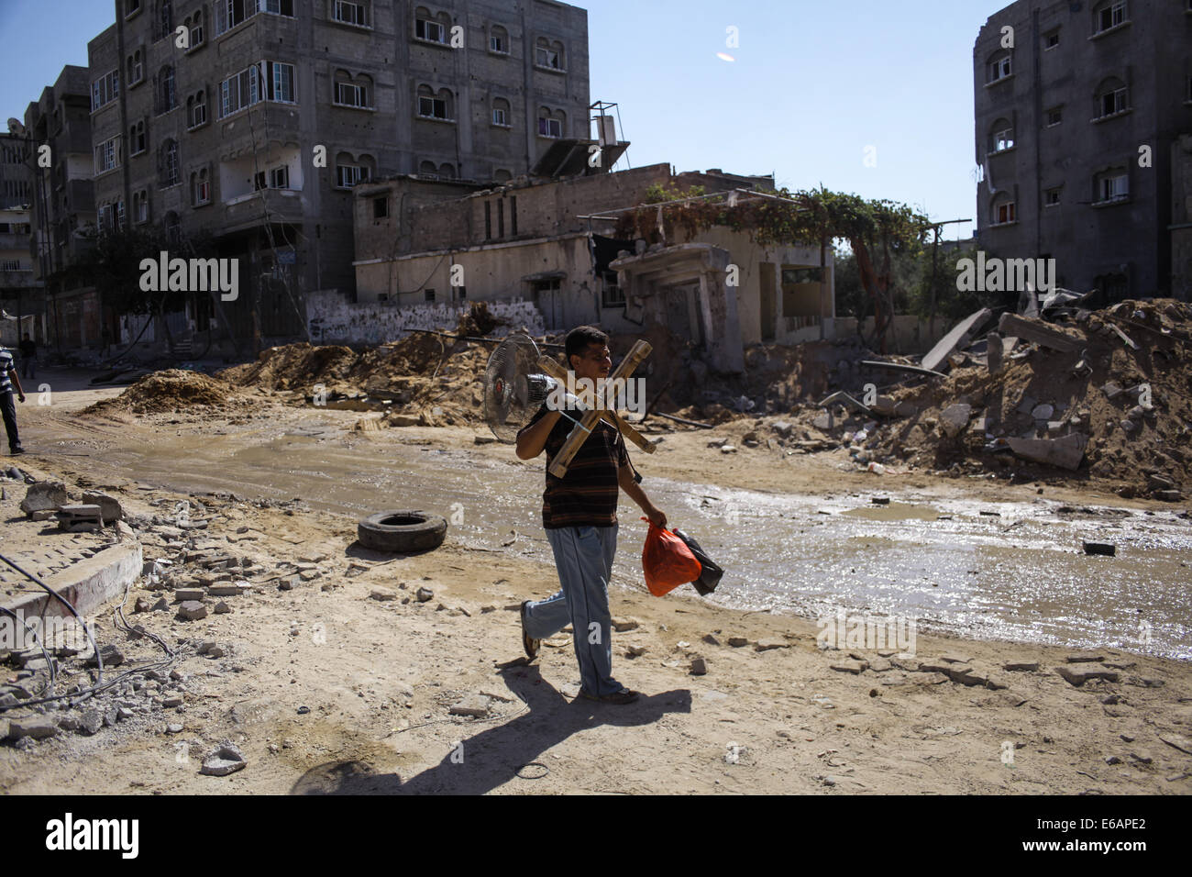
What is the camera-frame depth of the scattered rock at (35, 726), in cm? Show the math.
Opposite edges: (8, 728), (57, 725)
Actual span across the line of sight ≈ 22.6 cm
Apparent span = sqrt((57 - 8)^2 + (728 - 725)^2) = 49 px
Focal length ≈ 850 px
Distance from the camera = focal length * actual span / apparent span = 850 * 22.6 / 49 = 392.0 cm
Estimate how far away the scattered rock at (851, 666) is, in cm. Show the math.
Opposite edges: (831, 663), (867, 669)
Actual span across the line of sight ≈ 22.2 cm
Apparent span = sqrt((867 - 831)^2 + (669 - 663)^2) = 36 px
Distance from the camera = focal length * actual span / apparent span = 850 * 22.2 / 36 = 524.2 cm
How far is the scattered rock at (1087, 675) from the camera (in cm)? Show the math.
Opposite edges: (1061, 677), (1116, 670)
Actual span across the line of sight ≈ 31.6 cm
Apparent span = sqrt((1116 - 1061)^2 + (677 - 670)^2) = 55 px
Distance from the camera = focal length * actual span / apparent span = 850 * 31.6 / 55 = 488.4 cm
